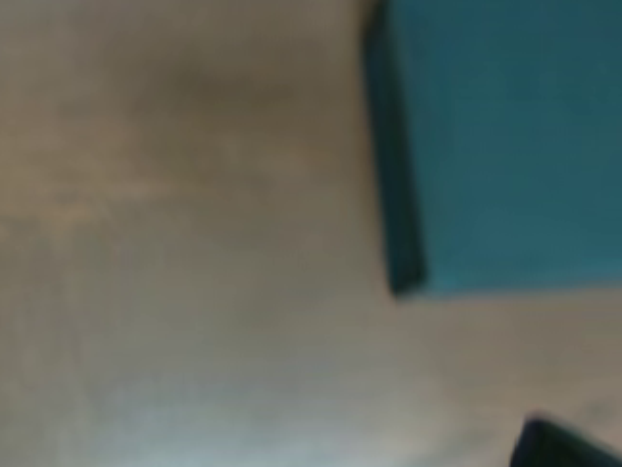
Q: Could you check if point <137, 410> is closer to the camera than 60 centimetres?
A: Yes.
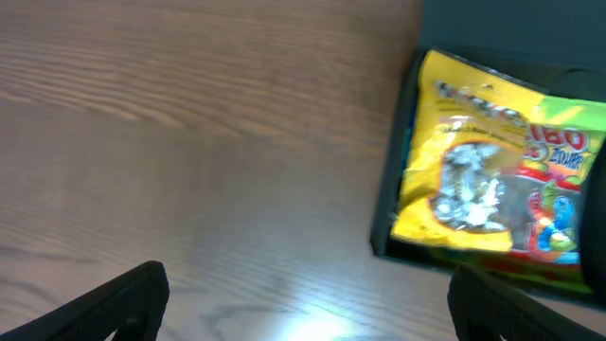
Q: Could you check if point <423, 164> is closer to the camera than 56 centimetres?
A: Yes.
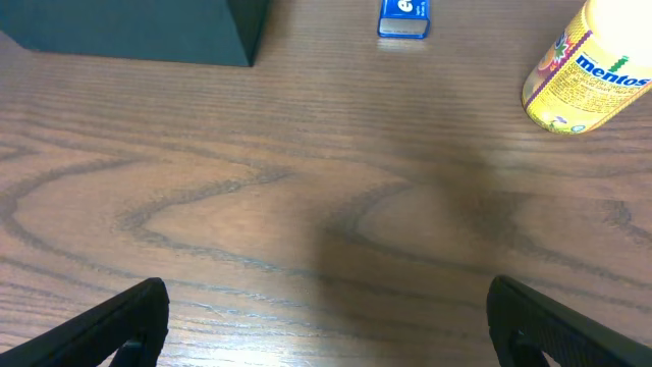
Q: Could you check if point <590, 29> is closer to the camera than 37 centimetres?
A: Yes.
